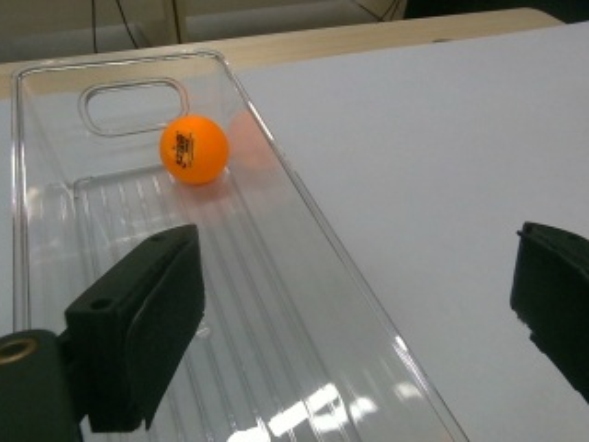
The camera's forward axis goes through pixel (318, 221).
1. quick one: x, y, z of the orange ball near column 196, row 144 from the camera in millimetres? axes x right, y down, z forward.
(-70, -43, 226)
